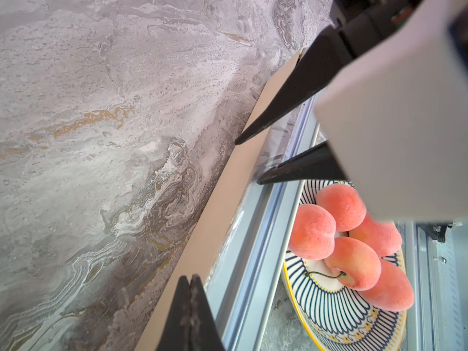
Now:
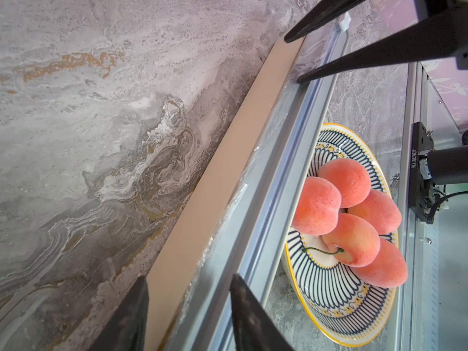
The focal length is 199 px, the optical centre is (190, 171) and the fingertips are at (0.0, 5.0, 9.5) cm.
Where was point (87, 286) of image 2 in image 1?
[104, 314]
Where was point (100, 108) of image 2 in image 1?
[115, 155]
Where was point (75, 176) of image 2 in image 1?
[94, 215]
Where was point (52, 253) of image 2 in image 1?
[75, 284]
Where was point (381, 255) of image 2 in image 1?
[384, 278]
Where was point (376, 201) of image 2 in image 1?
[375, 223]
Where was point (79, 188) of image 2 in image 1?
[97, 225]
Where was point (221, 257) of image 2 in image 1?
[221, 286]
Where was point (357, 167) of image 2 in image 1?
[350, 192]
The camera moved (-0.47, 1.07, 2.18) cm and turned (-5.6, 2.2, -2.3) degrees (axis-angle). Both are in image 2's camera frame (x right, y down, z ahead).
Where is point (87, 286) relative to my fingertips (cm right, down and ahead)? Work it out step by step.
Same point in image 1: (104, 314)
Lens distortion: small
Without the rotation = (104, 314) rotated by (5.6, -2.2, 2.3) degrees = (95, 285)
Disparity in x = 95 - 87 = 8 px, too small to triangulate
Estimated depth ≈ 12.8 cm
Right of the camera ≈ -6.6 cm
Down from the camera ≈ 6.9 cm
From the fingertips = (right, down, depth) - fingertips = (-6.6, 6.9, 12.8) - (0.0, 5.0, 9.5) = (-6.6, 1.9, 3.3) cm
Between the fingers? no
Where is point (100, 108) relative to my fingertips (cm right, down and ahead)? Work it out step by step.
Same point in image 1: (115, 155)
Lens distortion: small, but non-square pixels can throw off triangulation
Estimated depth ≈ 14.8 cm
Right of the camera ≈ -6.7 cm
Down from the camera ≈ -4.4 cm
From the fingertips = (right, down, depth) - fingertips = (-6.7, -4.4, 14.8) - (0.0, 5.0, 9.5) = (-6.7, -9.4, 5.3) cm
Between the fingers? no
